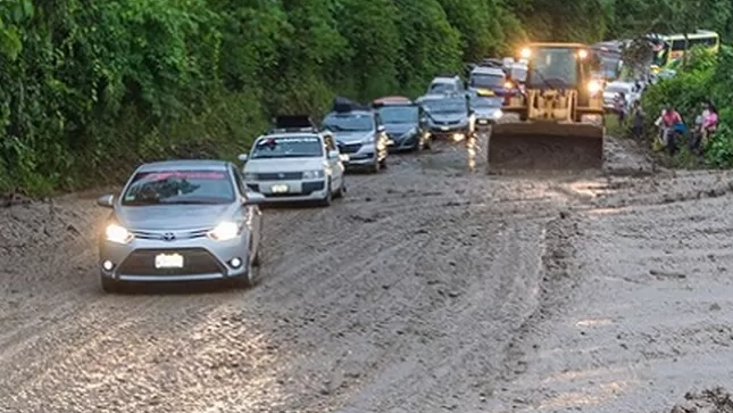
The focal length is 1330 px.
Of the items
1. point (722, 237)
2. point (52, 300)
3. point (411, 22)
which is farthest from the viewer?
point (411, 22)

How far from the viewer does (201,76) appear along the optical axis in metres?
32.5

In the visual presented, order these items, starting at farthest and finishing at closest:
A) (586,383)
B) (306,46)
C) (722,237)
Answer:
(306,46) → (722,237) → (586,383)

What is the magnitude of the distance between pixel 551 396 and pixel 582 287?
5.59 m

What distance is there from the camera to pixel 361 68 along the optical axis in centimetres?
5493

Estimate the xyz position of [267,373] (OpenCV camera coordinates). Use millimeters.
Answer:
(-854, 1444, 11442)

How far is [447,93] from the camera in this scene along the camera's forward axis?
52.2 meters

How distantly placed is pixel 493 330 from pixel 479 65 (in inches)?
2127

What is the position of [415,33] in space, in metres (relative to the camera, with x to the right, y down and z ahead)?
(2.16, -7.64, 58.71)

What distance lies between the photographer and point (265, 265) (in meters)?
18.4

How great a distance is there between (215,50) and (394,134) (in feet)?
36.1

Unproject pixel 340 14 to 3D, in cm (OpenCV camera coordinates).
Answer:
(-101, -739, 5093)

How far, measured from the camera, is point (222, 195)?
1693cm

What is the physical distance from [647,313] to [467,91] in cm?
4196

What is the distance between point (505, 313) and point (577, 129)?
18029 mm

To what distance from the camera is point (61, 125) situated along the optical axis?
26372 mm

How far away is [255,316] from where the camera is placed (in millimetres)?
14263

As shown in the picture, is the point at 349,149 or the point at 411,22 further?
the point at 411,22

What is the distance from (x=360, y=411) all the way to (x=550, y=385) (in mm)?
1722

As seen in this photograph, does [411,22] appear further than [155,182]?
Yes

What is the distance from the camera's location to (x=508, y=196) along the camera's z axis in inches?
1078

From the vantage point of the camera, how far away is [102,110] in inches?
1094

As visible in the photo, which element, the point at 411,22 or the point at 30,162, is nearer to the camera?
the point at 30,162
